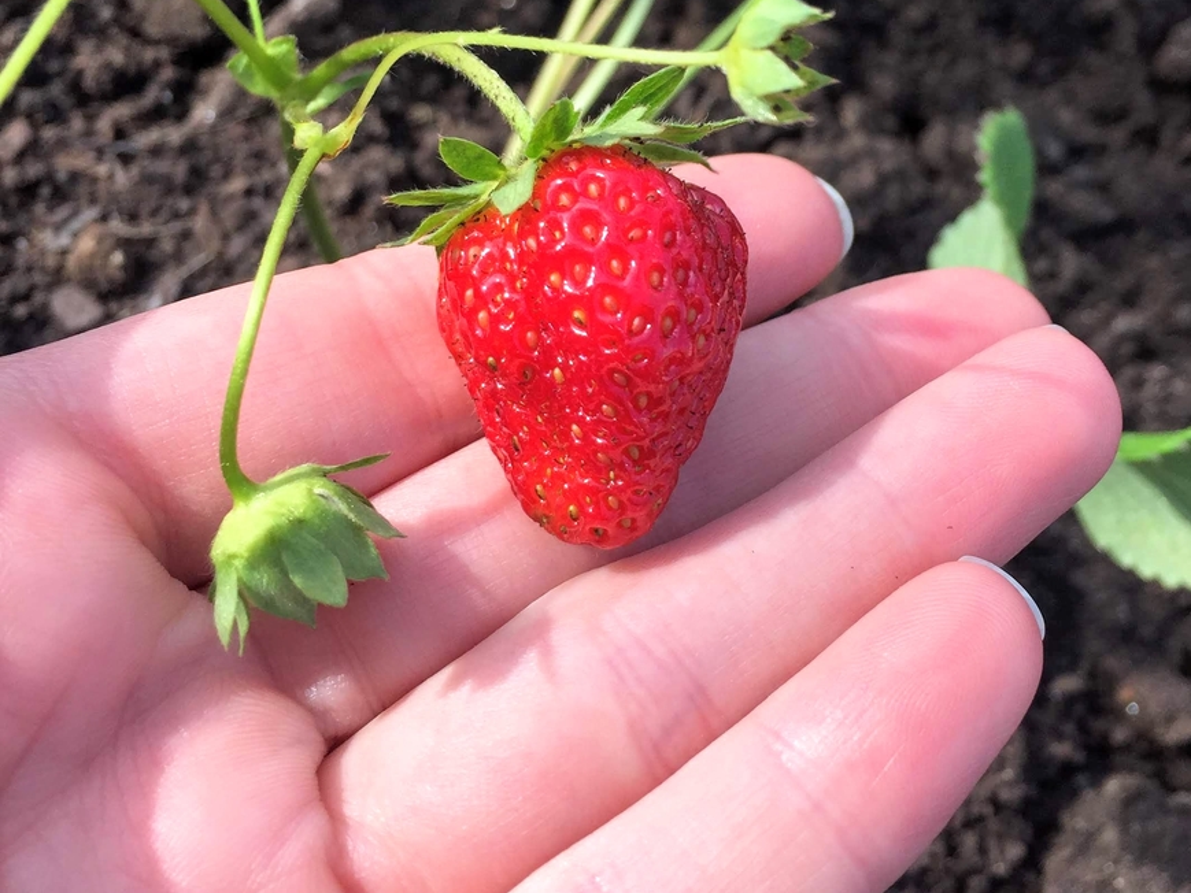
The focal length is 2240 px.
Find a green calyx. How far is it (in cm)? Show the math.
Position in the image: (548, 143)
Opposite edges: (392, 204), (735, 117)
Span in pixels = sqrt((735 - 392)^2 + (204 - 117)^2) = 354 px
Actual span ≈ 2.9 cm
Distance from the camera = focal length * actual span / span in pixels = 2240 * 2.9 / 354 = 18.4 cm
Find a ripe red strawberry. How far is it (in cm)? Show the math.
Position in the image: (596, 334)
Opposite edges: (579, 538), (611, 148)
Span in pixels = sqrt((611 - 579)^2 + (538 - 148)^2) = 391 px
Actual span ≈ 3.2 cm
Distance from the camera = focal length * actual span / span in pixels = 2240 * 3.2 / 391 = 18.3 cm
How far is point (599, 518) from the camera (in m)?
0.191
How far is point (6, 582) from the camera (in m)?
0.179
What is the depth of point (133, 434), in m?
0.194
